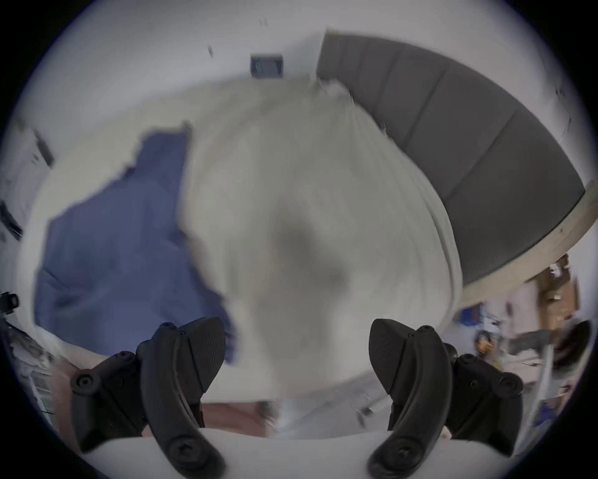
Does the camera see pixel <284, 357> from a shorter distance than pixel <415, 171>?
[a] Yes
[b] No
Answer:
[a] Yes
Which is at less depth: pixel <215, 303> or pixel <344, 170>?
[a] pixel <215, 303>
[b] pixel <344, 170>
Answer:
[a] pixel <215, 303>
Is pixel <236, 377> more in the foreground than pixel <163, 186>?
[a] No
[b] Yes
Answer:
[b] Yes
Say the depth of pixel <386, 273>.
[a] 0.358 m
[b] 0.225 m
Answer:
[b] 0.225 m
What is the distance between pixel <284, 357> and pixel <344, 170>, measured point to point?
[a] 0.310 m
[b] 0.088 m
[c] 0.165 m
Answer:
[a] 0.310 m
